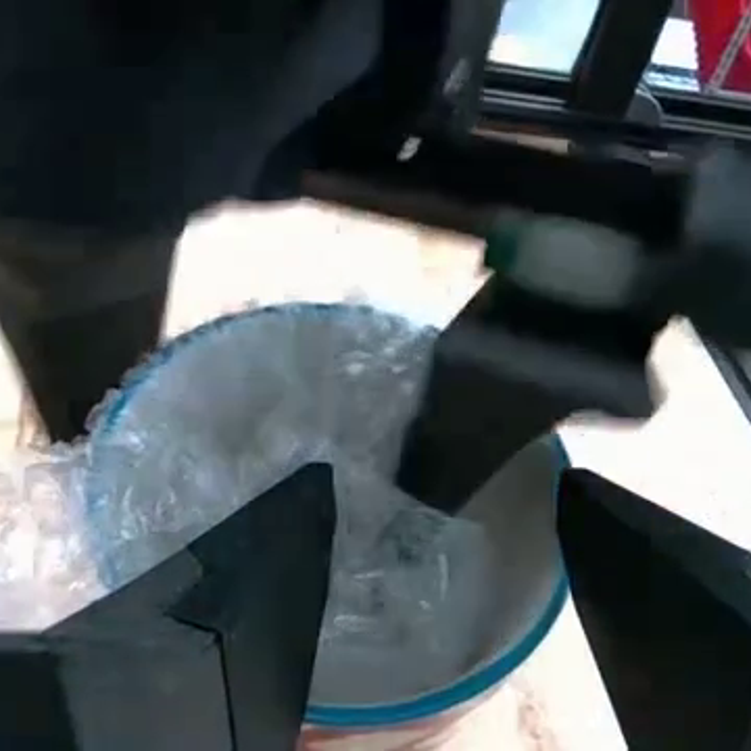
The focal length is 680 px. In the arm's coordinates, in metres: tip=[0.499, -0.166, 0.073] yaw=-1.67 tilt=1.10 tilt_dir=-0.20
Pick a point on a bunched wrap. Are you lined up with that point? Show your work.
Bunched wrap: at (366, 501)
Where the gripper would land if lowered straight down: (452, 500)
Gap right in the picture ~ -0.013 m
Gap up in the picture ~ 0.003 m
Picture right, in the arm's axes = (cos(yaw), sin(yaw)) = (cos(-1.67), sin(-1.67)) = (-0.099, -0.995)
Picture up, in the arm's axes = (-sin(yaw), cos(yaw)) = (0.995, -0.099)
Move = gap right * picture right + gap up * picture up = -0.013 * (-0.099, -0.995) + 0.003 * (0.995, -0.099) = (0.004, 0.013) m
Target = tip + move = (0.499, -0.166) + (0.004, 0.013) = (0.503, -0.153) m
Distance to move = sqrt(0.004**2 + 0.013**2) = 0.014 m
Lined up (within 0.02 m)? 0.014 < 0.02, so yes
